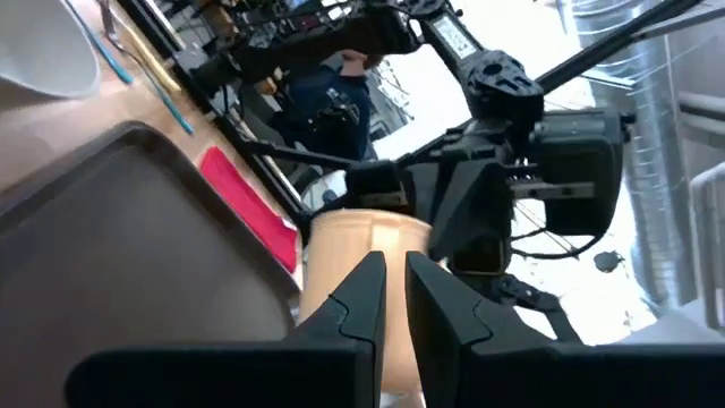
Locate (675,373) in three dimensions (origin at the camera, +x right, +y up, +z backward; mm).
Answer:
(31, -16, -36)

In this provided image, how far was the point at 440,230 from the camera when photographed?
211mm

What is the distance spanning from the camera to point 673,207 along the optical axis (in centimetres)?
256.4

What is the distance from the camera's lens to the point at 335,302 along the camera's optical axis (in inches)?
2.89

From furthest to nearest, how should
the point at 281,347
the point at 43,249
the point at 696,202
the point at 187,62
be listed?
the point at 696,202, the point at 187,62, the point at 43,249, the point at 281,347

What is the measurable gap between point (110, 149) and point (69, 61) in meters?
0.084

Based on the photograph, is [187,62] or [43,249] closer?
[43,249]

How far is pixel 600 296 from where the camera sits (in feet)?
11.512

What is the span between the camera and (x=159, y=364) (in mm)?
35

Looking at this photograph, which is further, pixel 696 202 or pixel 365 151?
pixel 696 202

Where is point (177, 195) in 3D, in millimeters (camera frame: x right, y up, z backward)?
(-228, 14, -443)

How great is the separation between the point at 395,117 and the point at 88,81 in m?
3.620

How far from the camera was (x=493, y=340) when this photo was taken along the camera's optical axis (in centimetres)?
5.9

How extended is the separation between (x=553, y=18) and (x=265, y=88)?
81.23 inches

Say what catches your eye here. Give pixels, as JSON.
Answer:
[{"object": "cup", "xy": [351, 254]}]

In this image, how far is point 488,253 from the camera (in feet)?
0.972

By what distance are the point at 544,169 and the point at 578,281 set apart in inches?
154.98

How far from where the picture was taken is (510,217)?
0.256 metres
